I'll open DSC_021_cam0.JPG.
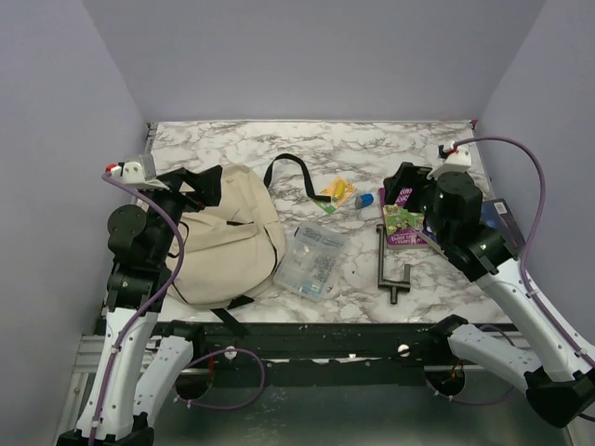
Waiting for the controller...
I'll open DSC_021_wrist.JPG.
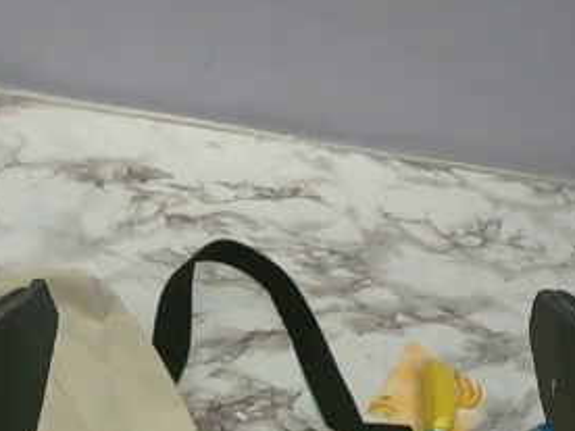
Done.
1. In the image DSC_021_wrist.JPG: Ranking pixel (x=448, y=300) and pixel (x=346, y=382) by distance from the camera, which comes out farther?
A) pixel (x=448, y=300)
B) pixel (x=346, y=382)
A)
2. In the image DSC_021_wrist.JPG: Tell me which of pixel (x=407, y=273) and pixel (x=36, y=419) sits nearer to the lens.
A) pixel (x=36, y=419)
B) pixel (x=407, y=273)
A)
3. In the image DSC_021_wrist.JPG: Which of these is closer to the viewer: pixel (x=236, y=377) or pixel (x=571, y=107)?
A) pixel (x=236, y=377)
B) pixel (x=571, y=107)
A)
